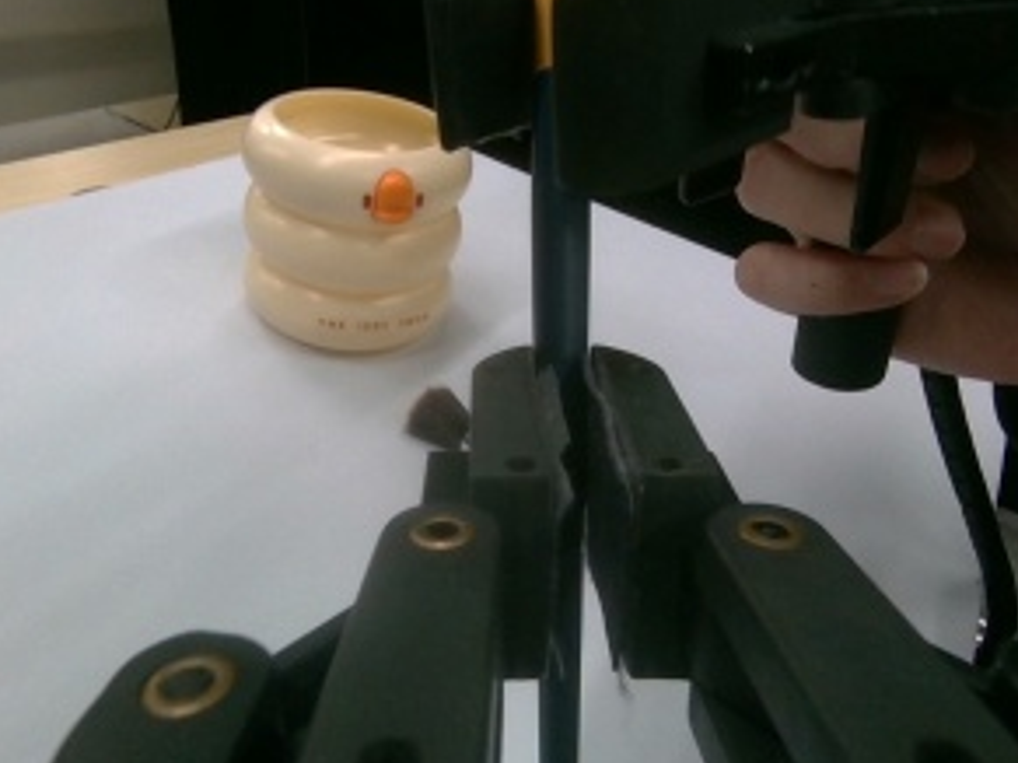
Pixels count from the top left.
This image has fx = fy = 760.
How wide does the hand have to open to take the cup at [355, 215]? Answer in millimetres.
Around 96 millimetres

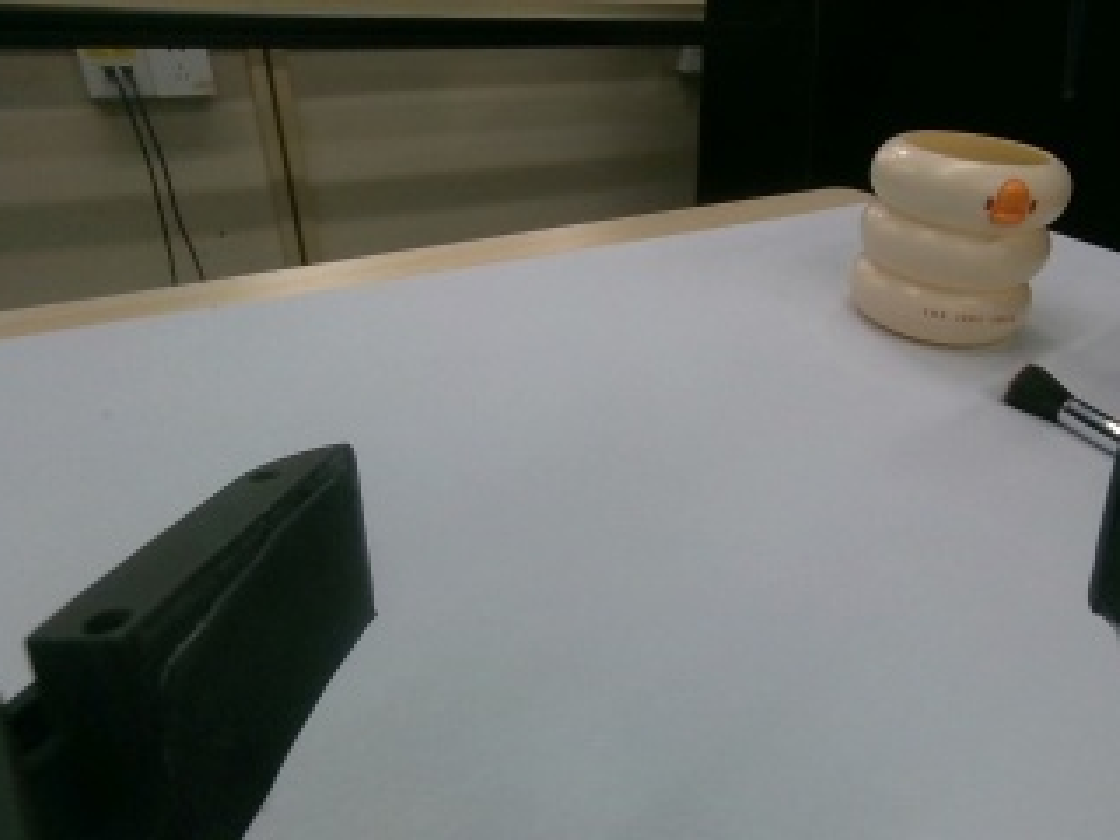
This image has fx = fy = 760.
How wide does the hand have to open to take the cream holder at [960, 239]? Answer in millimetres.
Around 97 millimetres

